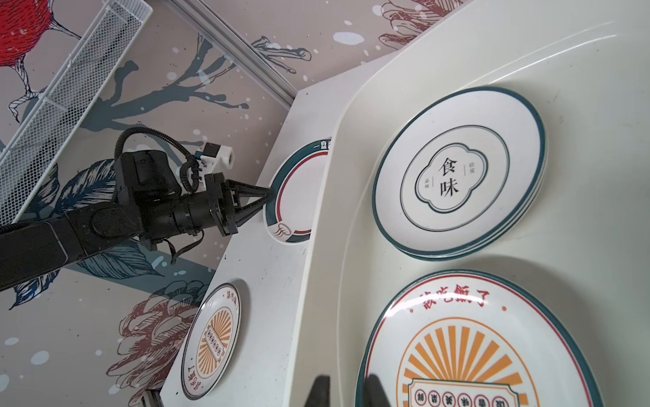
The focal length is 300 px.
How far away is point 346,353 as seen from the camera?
28.5cm

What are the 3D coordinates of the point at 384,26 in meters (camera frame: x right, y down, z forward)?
(0.104, -0.282, 0.519)

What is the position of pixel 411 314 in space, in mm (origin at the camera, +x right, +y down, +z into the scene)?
(81, 96, 268)

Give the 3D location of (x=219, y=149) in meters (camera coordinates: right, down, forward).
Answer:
(-0.181, -0.086, 0.540)

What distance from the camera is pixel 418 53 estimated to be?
337 millimetres

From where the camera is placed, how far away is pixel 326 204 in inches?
12.95

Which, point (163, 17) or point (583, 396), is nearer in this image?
point (583, 396)

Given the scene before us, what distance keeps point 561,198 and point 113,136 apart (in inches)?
28.69

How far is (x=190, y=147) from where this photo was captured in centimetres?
70.3

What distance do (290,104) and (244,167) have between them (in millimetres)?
201

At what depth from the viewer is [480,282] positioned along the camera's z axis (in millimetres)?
227

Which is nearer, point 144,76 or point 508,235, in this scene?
point 508,235

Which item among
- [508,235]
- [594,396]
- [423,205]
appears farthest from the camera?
[423,205]

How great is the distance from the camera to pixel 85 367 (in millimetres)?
607

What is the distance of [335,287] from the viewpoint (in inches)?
11.96

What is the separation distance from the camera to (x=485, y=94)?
30.2 cm

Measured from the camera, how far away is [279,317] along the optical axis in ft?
1.453

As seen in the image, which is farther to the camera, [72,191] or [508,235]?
[72,191]

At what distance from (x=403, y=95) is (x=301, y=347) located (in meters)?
0.293

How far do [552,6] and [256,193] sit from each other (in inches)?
17.49

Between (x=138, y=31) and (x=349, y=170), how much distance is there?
0.493m

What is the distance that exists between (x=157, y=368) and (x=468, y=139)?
75.8 centimetres

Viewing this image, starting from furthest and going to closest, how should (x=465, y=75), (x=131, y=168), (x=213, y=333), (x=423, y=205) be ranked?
(x=213, y=333) > (x=131, y=168) > (x=465, y=75) > (x=423, y=205)
